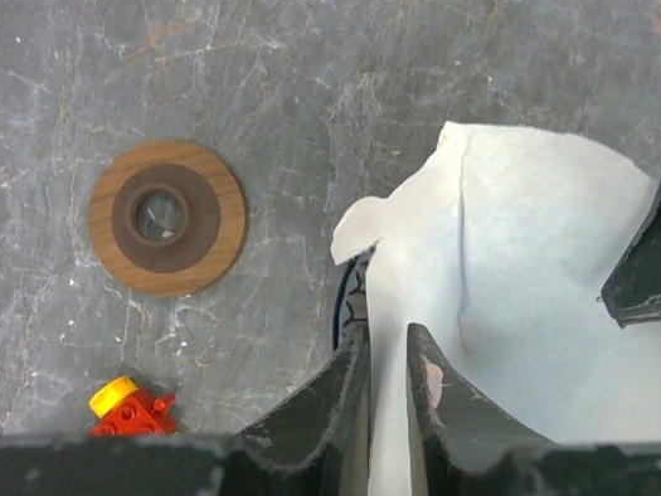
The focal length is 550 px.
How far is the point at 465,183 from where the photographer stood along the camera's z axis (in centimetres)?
16.5

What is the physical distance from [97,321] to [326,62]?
22.7 centimetres

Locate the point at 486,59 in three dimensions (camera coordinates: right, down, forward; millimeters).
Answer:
(104, -126, 358)

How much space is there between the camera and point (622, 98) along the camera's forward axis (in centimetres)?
34.6

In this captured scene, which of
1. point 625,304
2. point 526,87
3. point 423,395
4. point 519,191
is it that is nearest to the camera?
point 423,395

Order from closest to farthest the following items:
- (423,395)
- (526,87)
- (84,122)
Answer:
1. (423,395)
2. (526,87)
3. (84,122)

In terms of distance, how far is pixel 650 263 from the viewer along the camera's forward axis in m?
0.132

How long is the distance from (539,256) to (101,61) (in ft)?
1.093

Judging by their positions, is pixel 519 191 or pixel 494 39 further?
pixel 494 39

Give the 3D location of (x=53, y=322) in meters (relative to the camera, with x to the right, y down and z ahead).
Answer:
(-0.179, 0.049, 0.375)

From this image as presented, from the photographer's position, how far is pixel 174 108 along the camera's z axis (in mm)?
377

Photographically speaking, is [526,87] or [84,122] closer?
[526,87]

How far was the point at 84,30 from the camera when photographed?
0.387 m

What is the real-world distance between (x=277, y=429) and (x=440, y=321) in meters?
0.089

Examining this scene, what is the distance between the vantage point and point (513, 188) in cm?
16.4

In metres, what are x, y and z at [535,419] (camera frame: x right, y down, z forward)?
(0.064, 0.054, 0.162)

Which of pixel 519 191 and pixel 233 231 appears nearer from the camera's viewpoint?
pixel 519 191

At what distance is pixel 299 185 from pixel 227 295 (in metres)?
0.085

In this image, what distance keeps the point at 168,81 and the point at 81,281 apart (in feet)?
0.471

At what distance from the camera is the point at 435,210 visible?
0.164 m

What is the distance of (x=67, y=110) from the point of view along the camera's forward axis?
38.4cm

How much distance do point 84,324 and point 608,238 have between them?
329mm

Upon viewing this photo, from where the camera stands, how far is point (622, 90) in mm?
347
